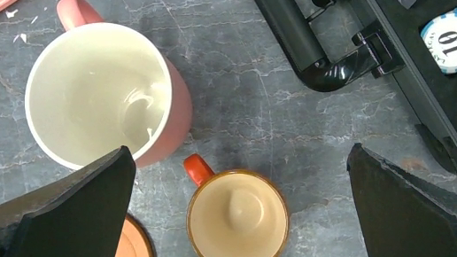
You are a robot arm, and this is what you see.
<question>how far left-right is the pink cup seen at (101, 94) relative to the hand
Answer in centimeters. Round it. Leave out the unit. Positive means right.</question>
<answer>-10</answer>
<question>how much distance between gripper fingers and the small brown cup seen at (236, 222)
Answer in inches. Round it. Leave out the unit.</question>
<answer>6</answer>
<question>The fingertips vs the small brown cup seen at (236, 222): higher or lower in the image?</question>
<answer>higher</answer>
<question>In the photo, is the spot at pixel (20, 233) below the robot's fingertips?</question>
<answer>yes</answer>
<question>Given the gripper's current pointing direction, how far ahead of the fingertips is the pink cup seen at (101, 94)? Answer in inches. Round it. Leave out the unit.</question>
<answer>4</answer>
